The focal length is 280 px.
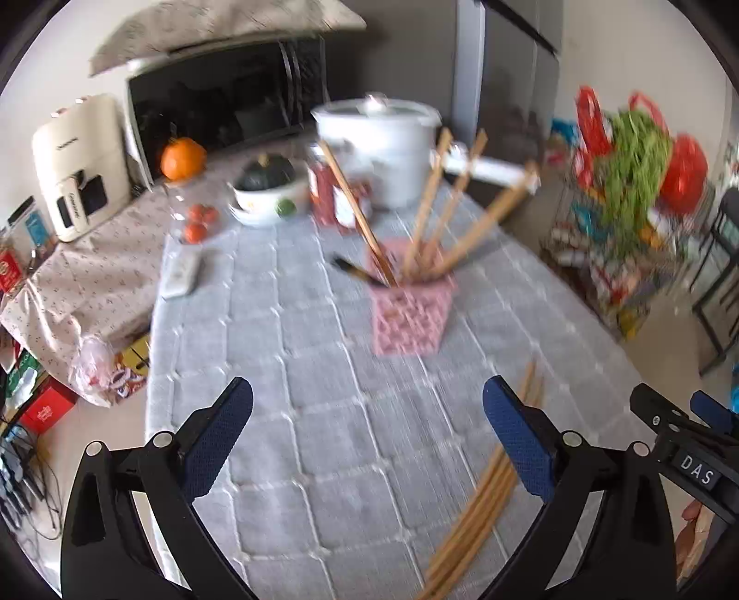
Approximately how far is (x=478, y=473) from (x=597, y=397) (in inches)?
7.03

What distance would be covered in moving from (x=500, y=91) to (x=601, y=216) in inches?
15.68

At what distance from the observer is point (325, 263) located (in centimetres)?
41.2

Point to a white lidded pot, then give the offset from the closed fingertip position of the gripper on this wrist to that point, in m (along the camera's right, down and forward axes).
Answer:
[383,143], offset (0.023, -0.288, 0.274)

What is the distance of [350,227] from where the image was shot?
0.444m

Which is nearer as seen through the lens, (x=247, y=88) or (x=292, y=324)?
(x=292, y=324)

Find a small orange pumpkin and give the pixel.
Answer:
(183, 159)

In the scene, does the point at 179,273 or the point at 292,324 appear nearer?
the point at 292,324

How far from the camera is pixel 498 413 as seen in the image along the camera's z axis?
0.303ft

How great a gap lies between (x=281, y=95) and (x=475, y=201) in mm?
581

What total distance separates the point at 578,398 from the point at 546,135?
1239mm

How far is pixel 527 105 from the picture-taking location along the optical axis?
0.657 meters

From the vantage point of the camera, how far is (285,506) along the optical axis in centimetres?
19.2

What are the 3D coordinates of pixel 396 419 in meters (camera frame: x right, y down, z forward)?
(0.027, 0.112, 0.254)

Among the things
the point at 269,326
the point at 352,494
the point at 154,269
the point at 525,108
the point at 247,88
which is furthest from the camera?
the point at 525,108

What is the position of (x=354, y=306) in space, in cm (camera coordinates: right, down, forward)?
(-1.9, 0.6, 35.5)

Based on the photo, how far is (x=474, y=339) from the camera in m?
0.315

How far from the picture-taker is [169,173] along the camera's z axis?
1.173 feet

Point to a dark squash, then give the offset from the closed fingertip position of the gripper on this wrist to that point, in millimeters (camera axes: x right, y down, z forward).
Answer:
[265, 184], offset (-178, -237, 308)

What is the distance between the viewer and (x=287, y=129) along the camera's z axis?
566 millimetres

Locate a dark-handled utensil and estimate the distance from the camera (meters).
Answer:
[355,273], 0.201 meters

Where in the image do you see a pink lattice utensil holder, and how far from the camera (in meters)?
(410, 314), 0.258 meters

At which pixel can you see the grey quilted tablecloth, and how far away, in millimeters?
(295,369), 293 millimeters
